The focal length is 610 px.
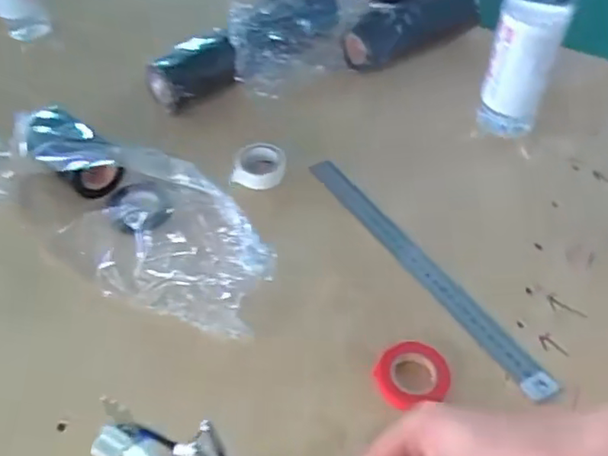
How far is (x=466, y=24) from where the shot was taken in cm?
80.7

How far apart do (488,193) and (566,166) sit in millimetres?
108

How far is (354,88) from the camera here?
0.785 meters

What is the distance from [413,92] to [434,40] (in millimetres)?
74

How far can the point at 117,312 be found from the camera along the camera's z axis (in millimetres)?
527

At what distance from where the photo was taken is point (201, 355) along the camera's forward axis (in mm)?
502

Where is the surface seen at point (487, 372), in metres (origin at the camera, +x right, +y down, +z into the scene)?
(0.150, 0.118, 0.498)

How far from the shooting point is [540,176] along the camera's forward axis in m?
0.641

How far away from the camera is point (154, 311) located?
1.722 feet

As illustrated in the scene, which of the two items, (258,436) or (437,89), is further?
(437,89)

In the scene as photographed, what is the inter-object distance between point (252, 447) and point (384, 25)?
0.532 m

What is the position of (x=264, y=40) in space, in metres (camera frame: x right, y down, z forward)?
(-0.047, -0.221, 0.719)

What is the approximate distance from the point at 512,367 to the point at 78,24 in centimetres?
76.0

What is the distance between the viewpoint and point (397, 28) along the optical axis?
752 millimetres

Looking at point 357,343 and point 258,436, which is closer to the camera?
point 258,436

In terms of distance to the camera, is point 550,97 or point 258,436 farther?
point 550,97

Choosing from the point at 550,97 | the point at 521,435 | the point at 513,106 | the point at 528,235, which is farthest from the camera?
the point at 550,97

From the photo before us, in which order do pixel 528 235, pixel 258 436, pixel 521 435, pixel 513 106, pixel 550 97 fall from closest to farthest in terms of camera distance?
pixel 521 435, pixel 258 436, pixel 528 235, pixel 513 106, pixel 550 97

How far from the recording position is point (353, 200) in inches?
24.24

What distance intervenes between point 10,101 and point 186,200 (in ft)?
0.928

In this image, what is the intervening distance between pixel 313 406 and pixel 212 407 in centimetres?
8.0

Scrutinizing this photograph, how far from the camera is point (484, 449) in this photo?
29.7cm

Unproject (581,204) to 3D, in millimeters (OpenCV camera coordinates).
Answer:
(282, -24, 619)
